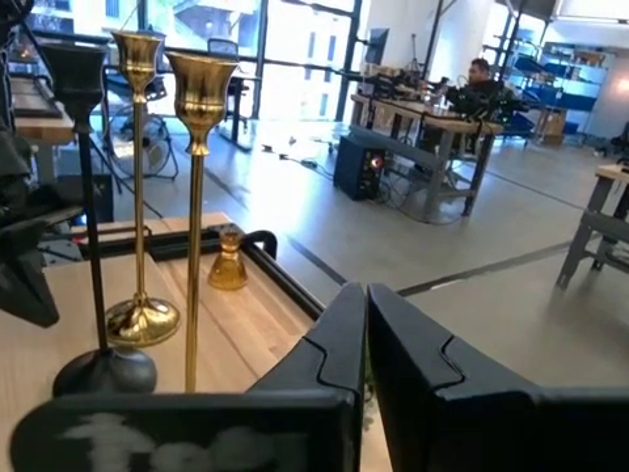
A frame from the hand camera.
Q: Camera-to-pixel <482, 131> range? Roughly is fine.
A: 11 ft
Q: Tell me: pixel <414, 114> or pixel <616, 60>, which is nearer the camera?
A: pixel <414, 114>
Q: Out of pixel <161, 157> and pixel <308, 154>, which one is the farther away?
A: pixel <308, 154>
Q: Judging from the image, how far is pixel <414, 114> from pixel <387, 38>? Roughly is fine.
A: 4 ft
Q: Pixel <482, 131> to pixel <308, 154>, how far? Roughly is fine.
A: 7 ft
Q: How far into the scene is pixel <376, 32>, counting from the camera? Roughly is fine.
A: 14 ft
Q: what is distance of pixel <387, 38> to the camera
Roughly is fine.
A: 14 ft
